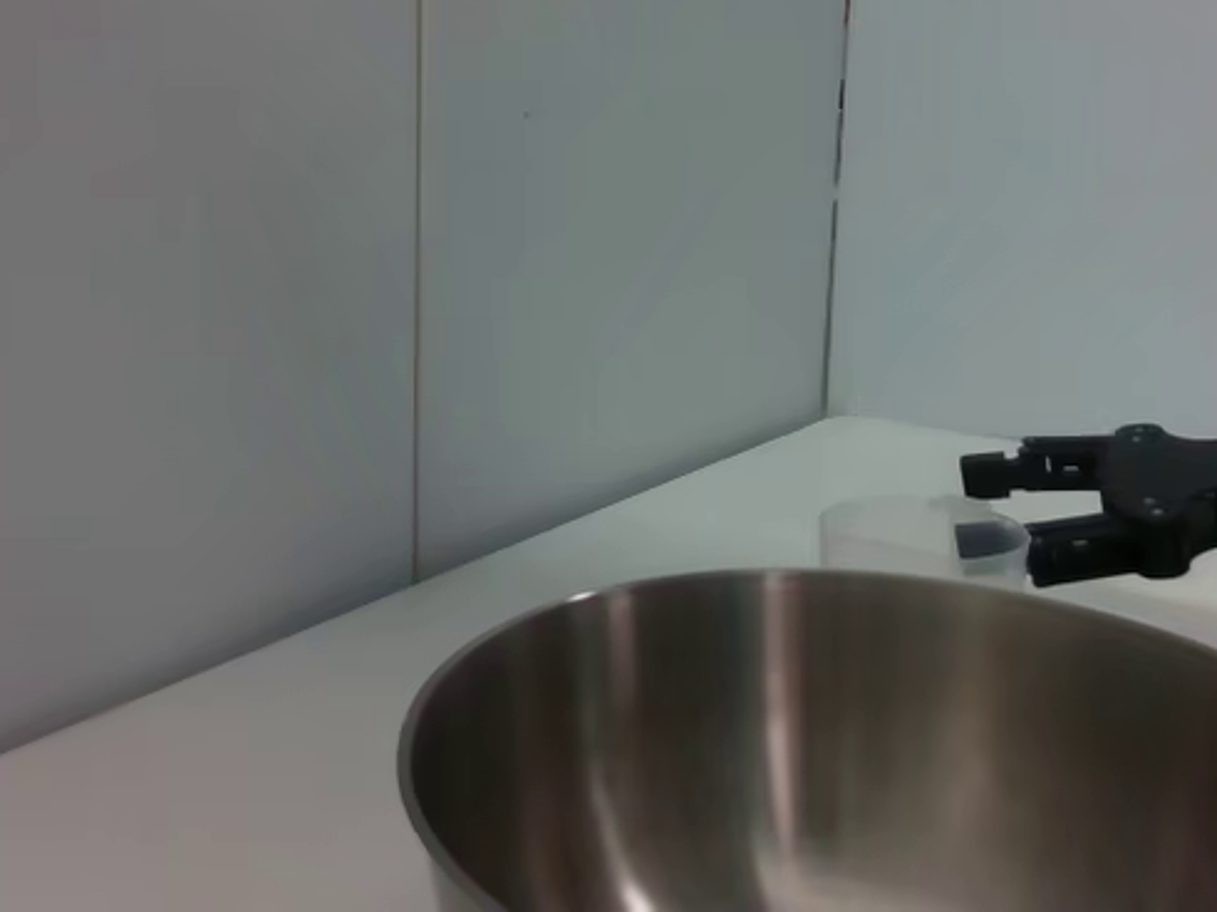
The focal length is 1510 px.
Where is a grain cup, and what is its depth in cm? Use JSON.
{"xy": [888, 531], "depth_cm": 54.6}
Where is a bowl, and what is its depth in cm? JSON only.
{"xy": [888, 739], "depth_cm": 43.7}
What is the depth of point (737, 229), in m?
0.89
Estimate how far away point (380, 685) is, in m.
0.58
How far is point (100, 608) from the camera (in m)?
0.56
